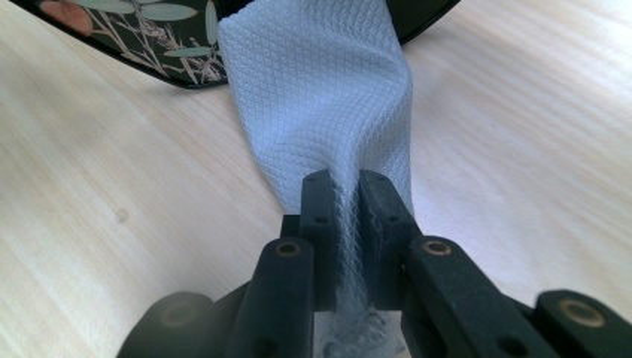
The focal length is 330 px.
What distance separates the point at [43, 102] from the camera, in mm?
roughly 160 millimetres
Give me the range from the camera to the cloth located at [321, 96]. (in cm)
roughly 11.5 centimetres
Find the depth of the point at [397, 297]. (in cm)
roughly 7.7 centimetres
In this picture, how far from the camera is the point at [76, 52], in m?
roughly 0.166 metres
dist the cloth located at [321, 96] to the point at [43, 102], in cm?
roughly 14.4 centimetres
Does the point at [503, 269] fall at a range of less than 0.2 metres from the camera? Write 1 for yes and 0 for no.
1
